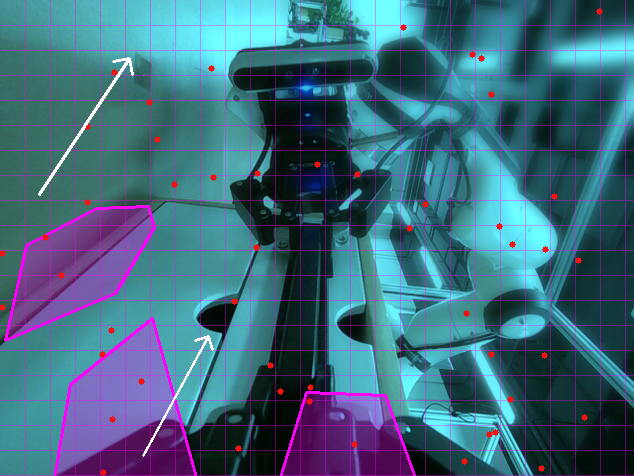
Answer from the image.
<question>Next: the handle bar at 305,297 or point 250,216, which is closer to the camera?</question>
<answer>The handle bar at 305,297</answer>
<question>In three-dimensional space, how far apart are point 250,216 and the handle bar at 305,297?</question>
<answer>10.3 cm</answer>
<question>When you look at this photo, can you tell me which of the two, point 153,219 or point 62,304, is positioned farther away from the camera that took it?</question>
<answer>Point 153,219</answer>
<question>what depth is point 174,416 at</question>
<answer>15.9 cm</answer>
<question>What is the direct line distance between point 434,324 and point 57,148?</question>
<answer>64.5 cm</answer>
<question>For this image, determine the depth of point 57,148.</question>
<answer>22.7 cm</answer>
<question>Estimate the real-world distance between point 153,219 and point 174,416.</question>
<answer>20.8 cm</answer>
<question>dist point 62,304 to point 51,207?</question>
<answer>5.9 cm</answer>
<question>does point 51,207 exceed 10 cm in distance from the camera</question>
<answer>Yes</answer>
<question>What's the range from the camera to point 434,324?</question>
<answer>71.3 cm</answer>
